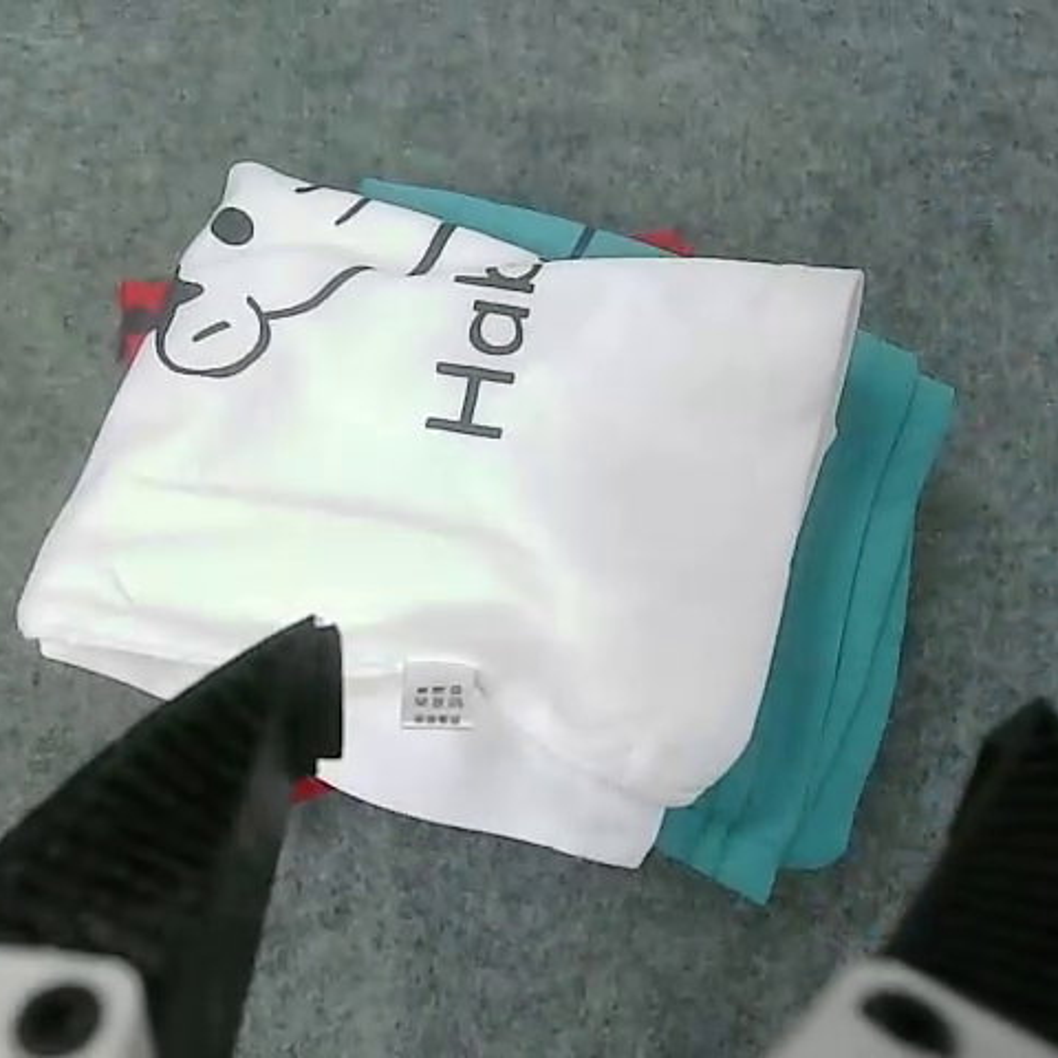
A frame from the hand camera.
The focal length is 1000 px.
Query: Checking: how far is the teal shirt at (x=854, y=640) from the folded white shirt at (x=457, y=508)? [cm] Number only.
Result: 10
Query: The folded white shirt at (x=457, y=508) width? [cm] Number only.
Result: 16
Query: For this image, determine the depth of the teal shirt at (x=854, y=640). [cm] Number only.
Result: 23
Query: I'd like the distance from the camera to the folded white shirt at (x=457, y=508). [cm] Number only.
Result: 21
